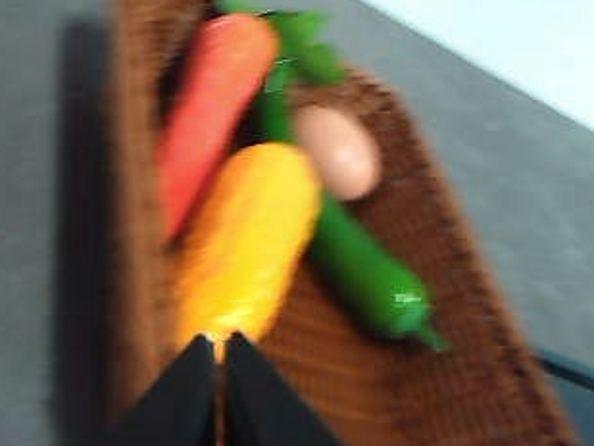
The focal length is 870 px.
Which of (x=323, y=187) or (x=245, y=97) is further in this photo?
(x=323, y=187)

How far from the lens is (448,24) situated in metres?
0.899

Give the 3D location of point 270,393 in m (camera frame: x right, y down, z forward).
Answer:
(-0.003, 0.020, 0.103)

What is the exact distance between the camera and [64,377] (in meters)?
0.304

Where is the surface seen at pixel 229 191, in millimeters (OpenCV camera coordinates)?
(-27, -13, 356)

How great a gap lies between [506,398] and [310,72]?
0.197m

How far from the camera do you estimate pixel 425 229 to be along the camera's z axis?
1.472 feet

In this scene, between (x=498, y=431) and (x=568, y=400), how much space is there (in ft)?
0.563

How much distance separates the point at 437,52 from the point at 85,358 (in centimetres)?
64.5

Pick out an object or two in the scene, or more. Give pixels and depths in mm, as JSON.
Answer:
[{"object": "green pepper", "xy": [364, 268], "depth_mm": 404}, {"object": "basket", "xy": [466, 437], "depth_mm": 376}, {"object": "pale egg", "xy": [339, 152], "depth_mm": 458}, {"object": "corn", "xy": [248, 243], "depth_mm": 326}]

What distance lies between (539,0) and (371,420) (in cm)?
64.1

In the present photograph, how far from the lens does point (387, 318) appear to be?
0.396 metres

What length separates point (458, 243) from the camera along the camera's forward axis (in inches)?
17.06

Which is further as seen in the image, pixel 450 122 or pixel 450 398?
pixel 450 122

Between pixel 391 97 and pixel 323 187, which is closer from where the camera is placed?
pixel 323 187

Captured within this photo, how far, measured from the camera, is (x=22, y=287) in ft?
1.048

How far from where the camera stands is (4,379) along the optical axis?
28.8 cm

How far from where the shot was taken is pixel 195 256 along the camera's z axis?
320 mm
